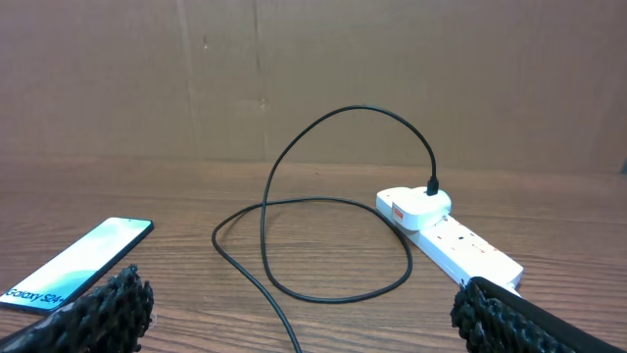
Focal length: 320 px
Whether the phone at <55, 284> is to the gripper's right. Yes or no?
Answer:
No
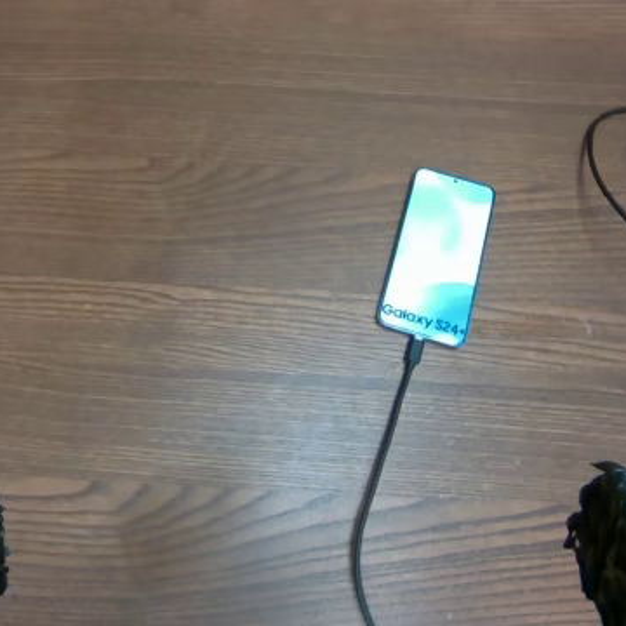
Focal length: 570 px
Whether the phone at <425, 306> is to the gripper's right. Yes or no?
Answer:
Yes
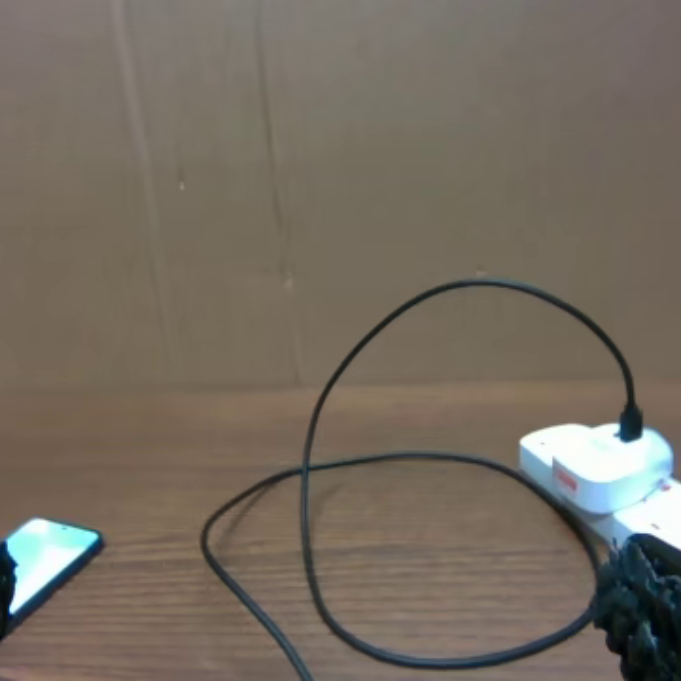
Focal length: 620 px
Whether the phone at <53, 547> is to the gripper's right. Yes or no?
Answer:
No
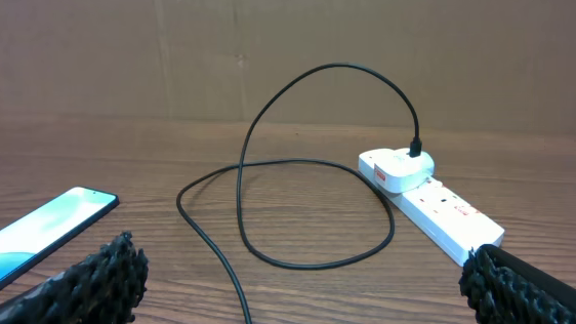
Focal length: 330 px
Whether the phone is to the gripper's right. Yes or no?
Answer:
No
